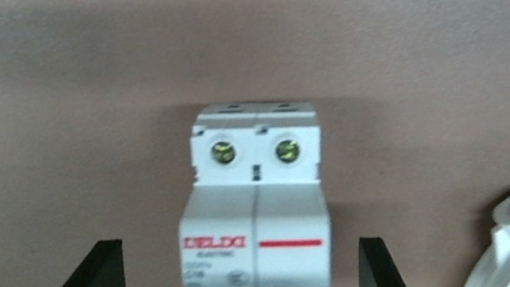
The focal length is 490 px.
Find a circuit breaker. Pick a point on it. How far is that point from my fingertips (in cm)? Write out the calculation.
Where the fingertips would meet: pixel (240, 254), depth ≈ 16.4 cm
Circuit breaker: pixel (253, 227), depth ≈ 11.9 cm
Forward = object depth - fingertip depth = 11.9 - 16.4 = -4.5 cm
Right of the fingertips ≈ 0.6 cm
Down from the fingertips ≈ -2.3 cm
Distance = √(forward² + right² + down²) = √((-4.5)² + 0.6² + (-2.3)²) = 5.1 cm
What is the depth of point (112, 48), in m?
0.171
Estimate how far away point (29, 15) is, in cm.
16.9
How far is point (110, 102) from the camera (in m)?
0.174
